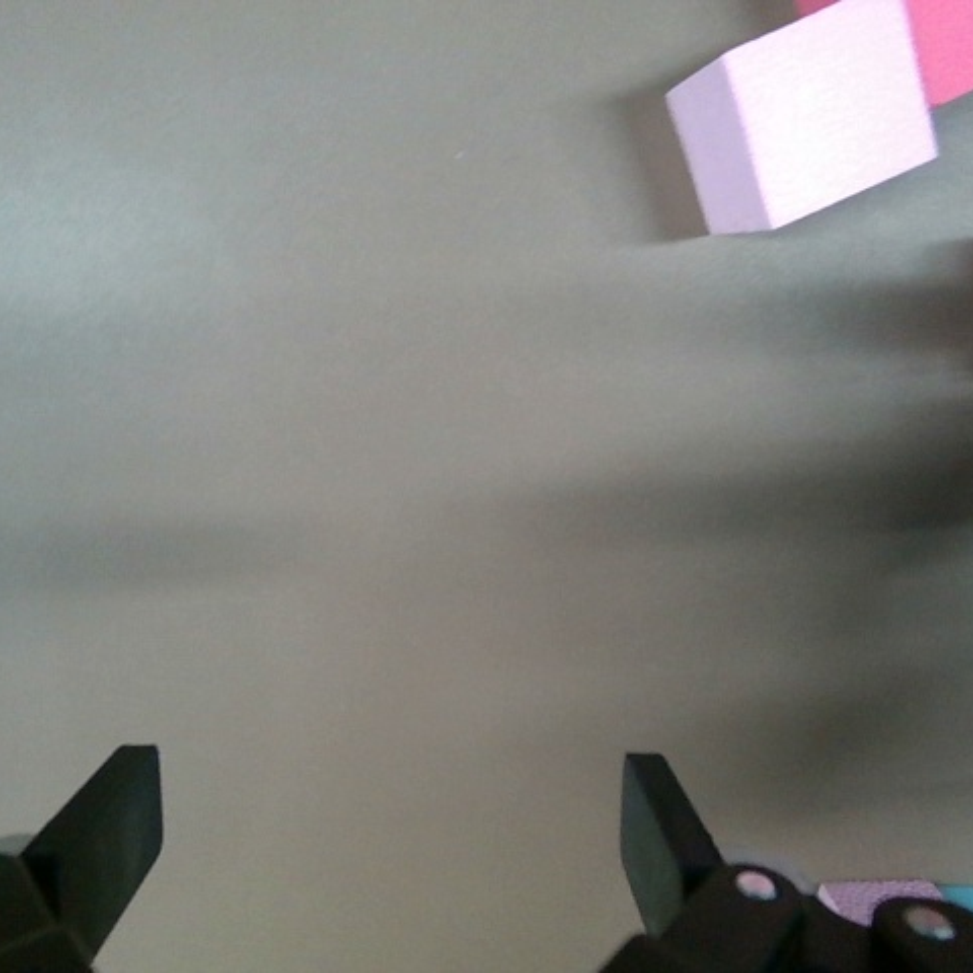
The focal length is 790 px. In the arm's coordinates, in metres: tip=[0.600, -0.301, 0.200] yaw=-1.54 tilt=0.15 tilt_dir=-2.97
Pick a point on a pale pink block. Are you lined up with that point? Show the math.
Pale pink block: pixel (807, 116)
Going straight down, the gripper lands at: (410, 524)
Gap right in the image ≈ 0.141 m
Gap up in the image ≈ 0.161 m
Image right, in the arm's axes = (cos(yaw), sin(yaw)) = (cos(-1.54), sin(-1.54)) = (0.031, -1.000)
Image up, in the arm's axes = (-sin(yaw), cos(yaw)) = (1.000, 0.031)
Move = gap right * image right + gap up * image up = 0.141 * (0.031, -1.000) + 0.161 * (1.000, 0.031) = (0.165, -0.136) m
Goal = tip + move = (0.600, -0.301) + (0.165, -0.136) = (0.765, -0.437) m
Length of the move = sqrt(0.165^2 + (-0.136)^2) = 0.214 m
Lined up (within 0.02 m)? 0.214 >= 0.02, so no
